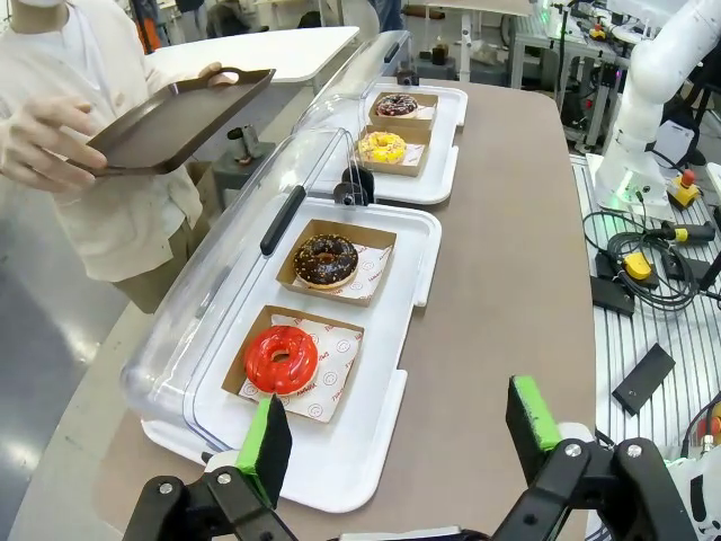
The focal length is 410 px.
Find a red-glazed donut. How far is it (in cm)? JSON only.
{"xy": [286, 377], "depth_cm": 46.0}
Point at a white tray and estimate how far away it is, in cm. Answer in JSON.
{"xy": [339, 455], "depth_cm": 42.6}
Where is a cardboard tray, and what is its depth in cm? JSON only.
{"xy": [426, 100], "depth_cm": 89.8}
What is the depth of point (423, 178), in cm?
71.6
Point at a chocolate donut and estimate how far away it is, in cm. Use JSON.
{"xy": [327, 259], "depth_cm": 57.8}
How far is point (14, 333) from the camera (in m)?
1.674
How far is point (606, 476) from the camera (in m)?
0.079
